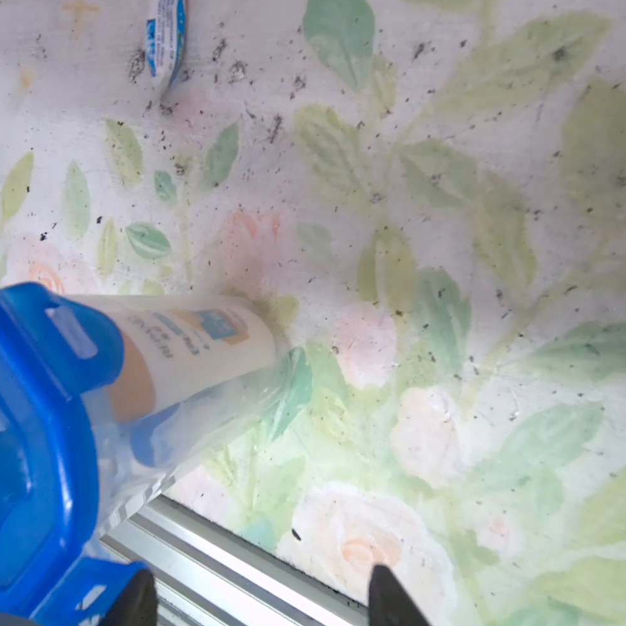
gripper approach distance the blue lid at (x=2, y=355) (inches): 1.4
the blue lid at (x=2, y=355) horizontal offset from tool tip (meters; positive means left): 0.068
